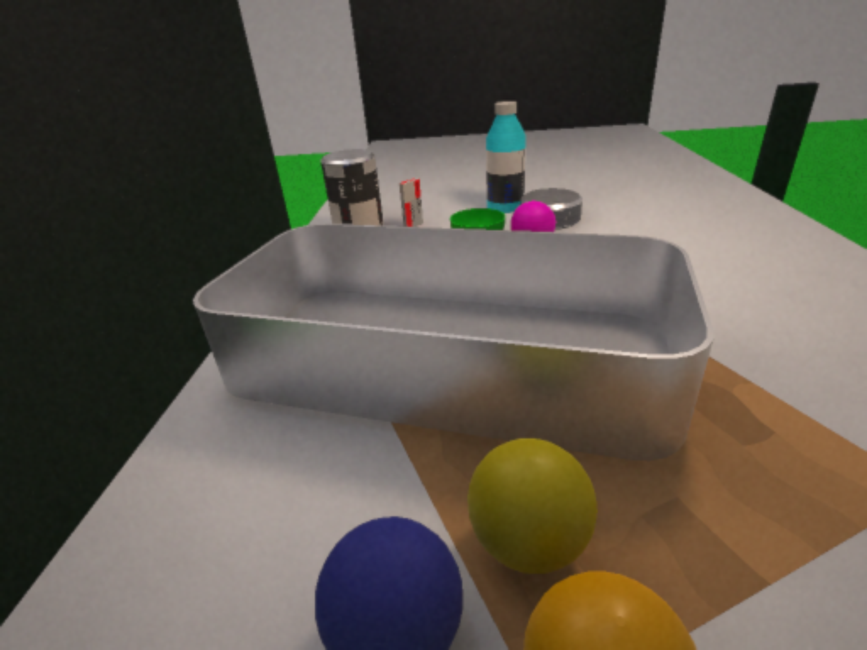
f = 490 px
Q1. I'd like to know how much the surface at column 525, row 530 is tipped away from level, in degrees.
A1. about 61 degrees

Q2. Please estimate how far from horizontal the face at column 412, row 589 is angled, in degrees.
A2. about 36 degrees

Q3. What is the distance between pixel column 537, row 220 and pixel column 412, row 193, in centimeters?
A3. about 19.9 cm

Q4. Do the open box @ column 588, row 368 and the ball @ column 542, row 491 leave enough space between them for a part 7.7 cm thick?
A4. no

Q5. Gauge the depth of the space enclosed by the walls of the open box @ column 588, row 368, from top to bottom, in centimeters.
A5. about 7.9 cm

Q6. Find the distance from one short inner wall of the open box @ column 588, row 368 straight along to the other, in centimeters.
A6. about 36.9 cm

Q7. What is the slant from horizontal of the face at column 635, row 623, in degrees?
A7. about 9 degrees

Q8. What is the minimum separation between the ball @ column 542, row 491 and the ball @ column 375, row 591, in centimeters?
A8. about 1.8 cm

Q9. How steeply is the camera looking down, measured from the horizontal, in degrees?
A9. about 32 degrees

